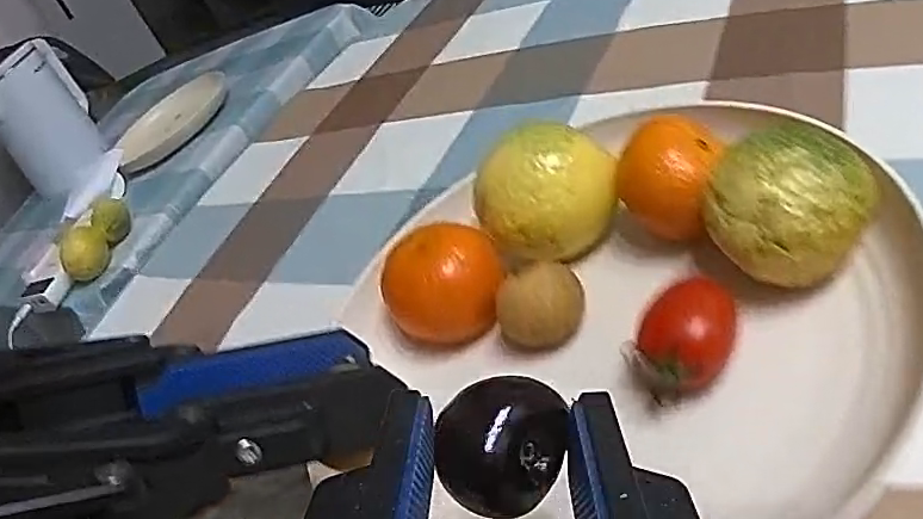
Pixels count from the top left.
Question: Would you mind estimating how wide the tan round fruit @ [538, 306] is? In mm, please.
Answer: ~28mm

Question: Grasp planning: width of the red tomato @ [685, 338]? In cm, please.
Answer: ~3.2cm

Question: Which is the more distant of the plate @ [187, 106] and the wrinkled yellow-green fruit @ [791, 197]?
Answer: The plate

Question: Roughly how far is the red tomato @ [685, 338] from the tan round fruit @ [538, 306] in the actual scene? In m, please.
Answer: ~0.053m

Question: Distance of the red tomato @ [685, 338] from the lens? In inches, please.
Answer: ~7.7in

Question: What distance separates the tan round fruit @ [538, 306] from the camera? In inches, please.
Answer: ~9.1in

